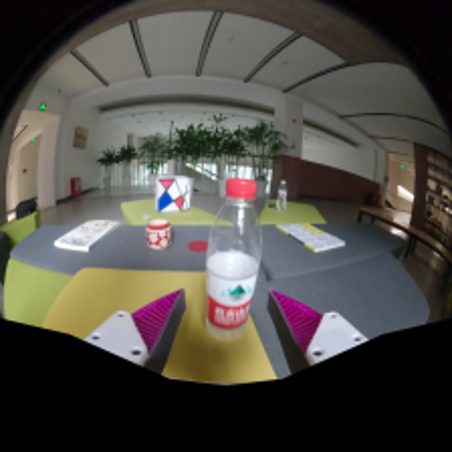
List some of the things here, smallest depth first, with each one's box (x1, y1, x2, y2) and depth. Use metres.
1. clear plastic water bottle: [206, 178, 262, 339], 0.184 m
2. book: [54, 220, 119, 252], 0.559 m
3. red and white cup: [147, 218, 174, 250], 0.576 m
4. red round coaster: [188, 240, 208, 252], 0.648 m
5. book: [276, 224, 345, 252], 0.750 m
6. colorful geometric box: [155, 176, 194, 212], 1.038 m
7. clear plastic water bottle: [276, 180, 287, 210], 1.295 m
8. green potted plant: [97, 147, 119, 188], 4.991 m

